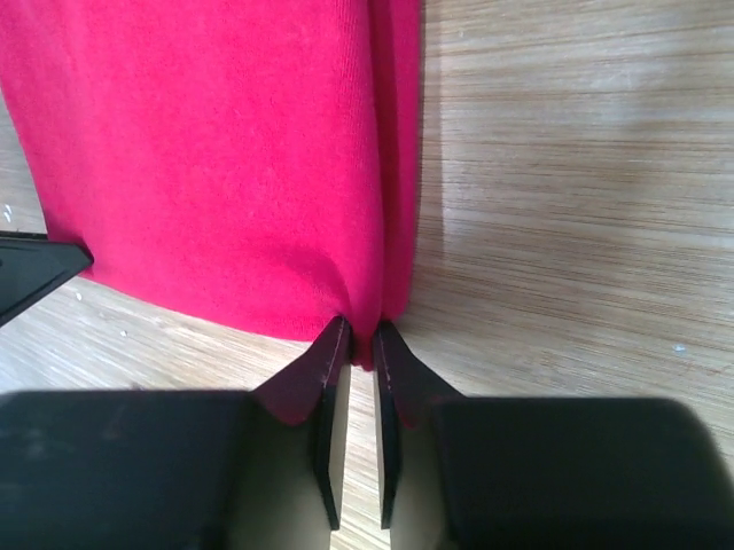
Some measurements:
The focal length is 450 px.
From this vantage point, how far off is the surface at (574, 354)? Answer in inches. Tell me briefly. Roughly 4.7 inches from the viewpoint.
Need the closer of the surface at (438, 359) and the surface at (198, 351) to the camera. Answer in a sentence. Pretty sure it's the surface at (438, 359).
Quick one: depth of the surface at (460, 301)? Answer in inches. Tell me briefly. 5.2 inches or so.
How much extra distance from the camera does the surface at (281, 135) have compared with the surface at (645, 198)? Answer in inches. Tell me briefly. By about 1.5 inches.
Quick one: depth of the surface at (188, 68)? Answer in inches. Tell me briefly. About 5.7 inches from the camera.
